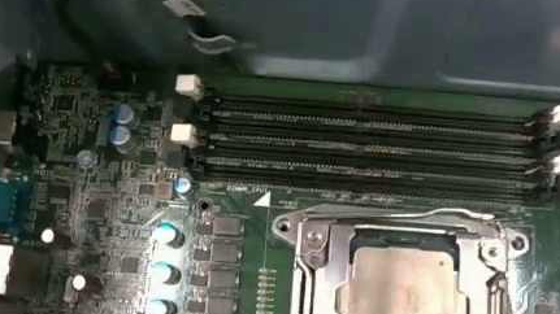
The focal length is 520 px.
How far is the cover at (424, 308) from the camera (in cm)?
19.8
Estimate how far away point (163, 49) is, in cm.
20.3
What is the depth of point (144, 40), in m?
0.20
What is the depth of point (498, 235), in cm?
20.3
